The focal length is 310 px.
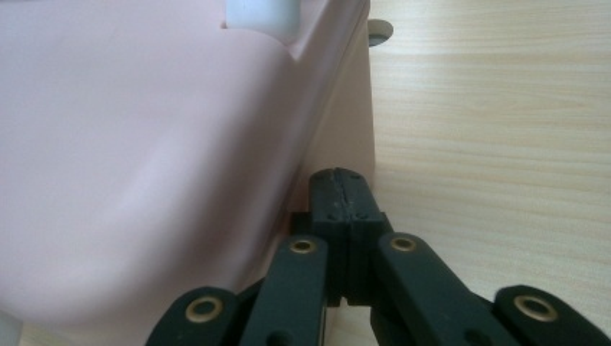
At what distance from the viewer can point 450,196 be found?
20.2 cm

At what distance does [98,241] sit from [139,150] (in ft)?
0.07

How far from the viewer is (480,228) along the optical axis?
0.611 feet

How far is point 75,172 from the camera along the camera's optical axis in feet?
0.25

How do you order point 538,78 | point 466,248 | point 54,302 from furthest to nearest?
point 538,78
point 466,248
point 54,302

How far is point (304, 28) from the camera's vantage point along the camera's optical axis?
8.9 cm

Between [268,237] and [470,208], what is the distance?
0.16 metres

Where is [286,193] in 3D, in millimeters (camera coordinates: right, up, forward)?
(-5, -6, 88)

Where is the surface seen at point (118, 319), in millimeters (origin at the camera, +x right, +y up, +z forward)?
(-40, -32, 67)

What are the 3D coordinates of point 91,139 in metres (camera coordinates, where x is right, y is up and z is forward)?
(-0.054, 0.009, 0.079)

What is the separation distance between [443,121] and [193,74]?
205 millimetres

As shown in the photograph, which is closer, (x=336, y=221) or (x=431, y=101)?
(x=336, y=221)

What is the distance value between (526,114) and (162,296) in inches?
10.08

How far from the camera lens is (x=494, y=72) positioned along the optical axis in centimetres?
25.3

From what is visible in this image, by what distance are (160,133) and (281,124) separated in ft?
0.10

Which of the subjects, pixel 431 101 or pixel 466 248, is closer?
pixel 466 248

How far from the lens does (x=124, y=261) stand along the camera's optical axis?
64mm

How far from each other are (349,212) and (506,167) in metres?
0.17

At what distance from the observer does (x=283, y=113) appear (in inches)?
3.31

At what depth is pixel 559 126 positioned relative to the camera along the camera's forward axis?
21.3 centimetres

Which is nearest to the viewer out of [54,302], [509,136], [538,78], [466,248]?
[54,302]

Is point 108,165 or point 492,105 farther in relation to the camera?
point 492,105

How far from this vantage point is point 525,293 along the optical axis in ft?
0.19
